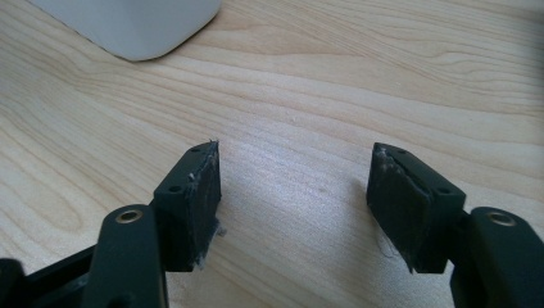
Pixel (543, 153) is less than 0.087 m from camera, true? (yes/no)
No
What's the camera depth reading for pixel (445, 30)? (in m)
0.155 m
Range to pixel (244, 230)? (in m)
0.101 m
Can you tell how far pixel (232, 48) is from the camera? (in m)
0.148 m
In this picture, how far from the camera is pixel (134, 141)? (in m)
0.120 m
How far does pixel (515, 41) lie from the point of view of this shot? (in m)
0.151 m
